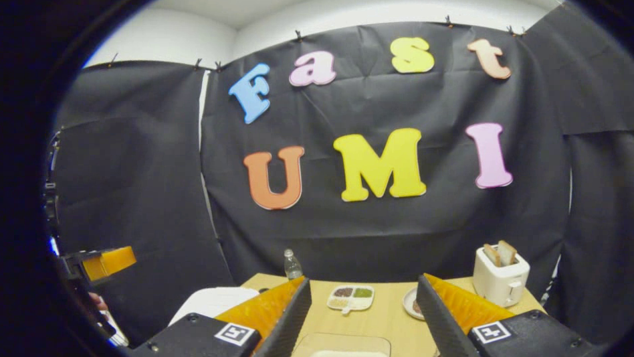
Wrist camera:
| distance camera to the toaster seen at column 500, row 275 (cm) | 34.5 |
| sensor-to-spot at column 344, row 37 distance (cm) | 94.5 |
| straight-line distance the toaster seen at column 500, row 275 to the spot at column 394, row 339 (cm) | 34.3 |
